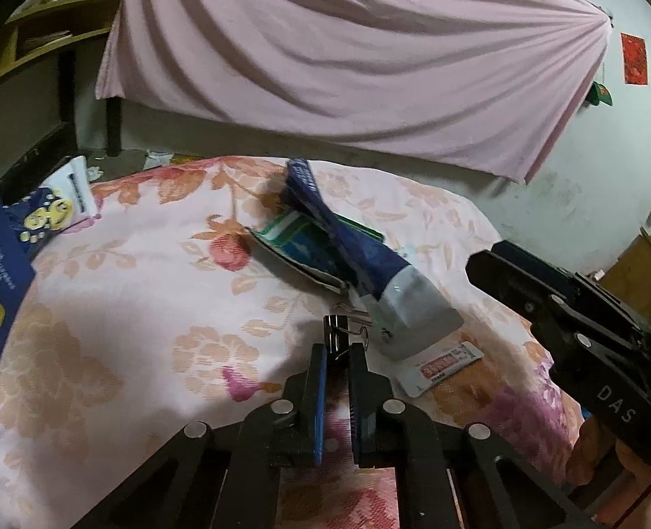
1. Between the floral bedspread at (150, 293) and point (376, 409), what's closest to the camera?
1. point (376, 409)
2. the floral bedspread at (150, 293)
1
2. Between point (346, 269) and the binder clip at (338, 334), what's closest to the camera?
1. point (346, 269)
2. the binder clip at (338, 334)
2
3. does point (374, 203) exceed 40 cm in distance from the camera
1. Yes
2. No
2
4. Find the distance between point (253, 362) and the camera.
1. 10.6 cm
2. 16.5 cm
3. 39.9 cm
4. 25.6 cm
1
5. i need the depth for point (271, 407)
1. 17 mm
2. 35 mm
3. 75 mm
3
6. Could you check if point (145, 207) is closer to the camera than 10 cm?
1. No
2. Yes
1
